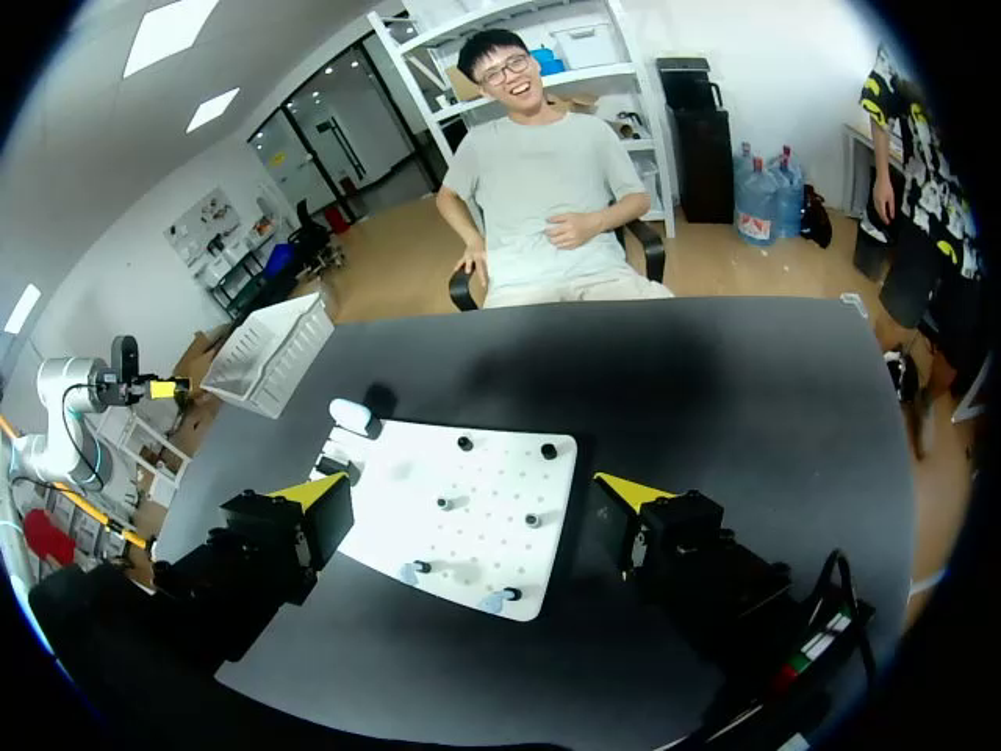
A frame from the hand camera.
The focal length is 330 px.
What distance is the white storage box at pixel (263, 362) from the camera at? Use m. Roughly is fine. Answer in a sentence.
In this image, the depth of the white storage box at pixel (263, 362) is roughly 0.65 m.

